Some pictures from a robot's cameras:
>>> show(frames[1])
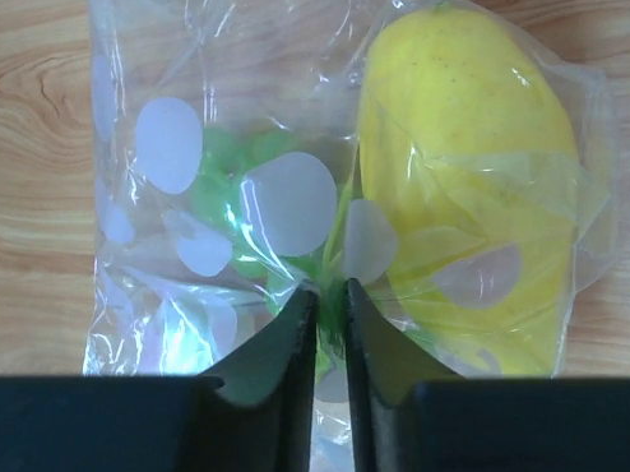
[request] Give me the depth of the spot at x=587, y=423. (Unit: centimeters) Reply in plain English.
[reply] From the viewpoint of this photo, the spot at x=587, y=423 is 3.1 cm away.
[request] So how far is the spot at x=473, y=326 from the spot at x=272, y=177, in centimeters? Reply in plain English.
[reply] From the spot at x=473, y=326 to the spot at x=272, y=177 it is 8.0 cm.
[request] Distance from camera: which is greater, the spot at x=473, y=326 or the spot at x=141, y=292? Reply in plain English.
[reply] Comparing the spot at x=141, y=292 and the spot at x=473, y=326, the more distant object is the spot at x=141, y=292.
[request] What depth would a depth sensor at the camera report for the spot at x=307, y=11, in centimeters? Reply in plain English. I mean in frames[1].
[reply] The spot at x=307, y=11 lies at roughly 19.0 cm from the camera.
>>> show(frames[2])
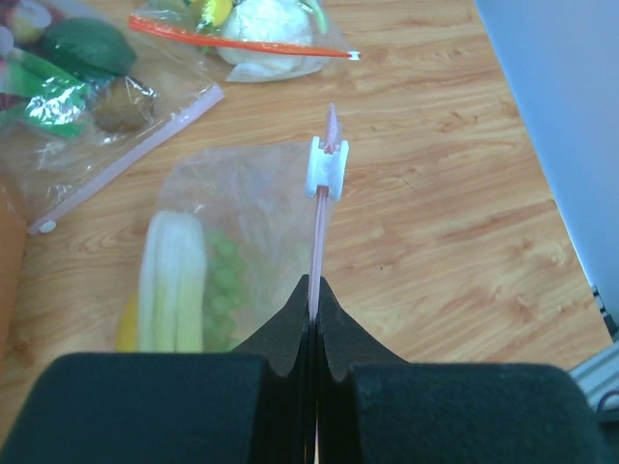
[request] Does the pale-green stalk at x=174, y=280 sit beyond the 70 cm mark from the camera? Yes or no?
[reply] no
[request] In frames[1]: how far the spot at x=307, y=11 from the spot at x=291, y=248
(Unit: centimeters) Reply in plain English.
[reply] The estimated distance from the spot at x=291, y=248 to the spot at x=307, y=11 is 9.5 cm.
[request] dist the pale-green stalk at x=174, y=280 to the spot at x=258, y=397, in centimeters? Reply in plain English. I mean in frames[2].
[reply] In the real scene, the pale-green stalk at x=174, y=280 and the spot at x=258, y=397 are separated by 36.9 cm, point to point.
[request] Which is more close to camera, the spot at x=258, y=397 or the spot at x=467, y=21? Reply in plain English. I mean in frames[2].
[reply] Out of the spot at x=258, y=397 and the spot at x=467, y=21, closest to the camera is the spot at x=258, y=397.
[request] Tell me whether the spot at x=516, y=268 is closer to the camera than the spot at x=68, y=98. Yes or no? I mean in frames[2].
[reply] no
